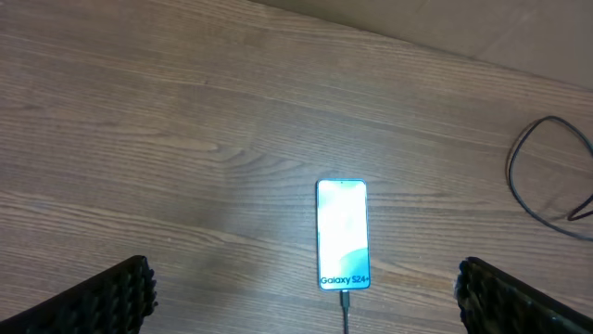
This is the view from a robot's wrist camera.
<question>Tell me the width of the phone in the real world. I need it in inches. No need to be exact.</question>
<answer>~3 inches</answer>
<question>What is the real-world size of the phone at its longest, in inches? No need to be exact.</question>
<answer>~6 inches</answer>
